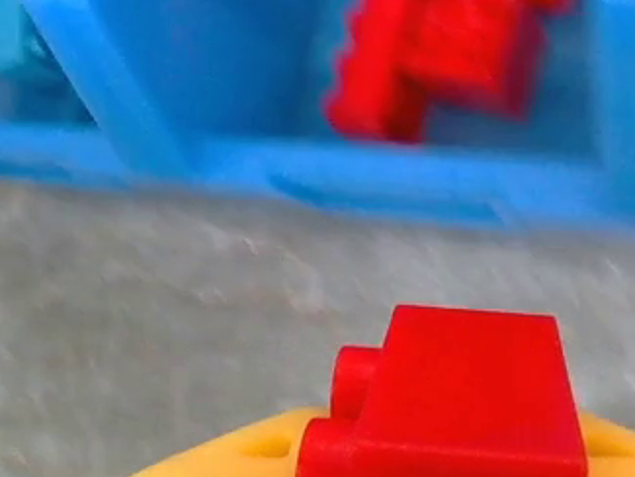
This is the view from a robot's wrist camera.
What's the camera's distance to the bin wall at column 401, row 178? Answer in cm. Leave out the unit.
21.2
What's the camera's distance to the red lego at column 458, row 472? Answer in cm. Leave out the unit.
6.0
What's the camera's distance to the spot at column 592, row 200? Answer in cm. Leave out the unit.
18.6
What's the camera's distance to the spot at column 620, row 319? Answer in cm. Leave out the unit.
23.1
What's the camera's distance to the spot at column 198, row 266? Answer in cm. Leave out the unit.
31.1
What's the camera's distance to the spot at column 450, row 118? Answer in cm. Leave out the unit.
26.4
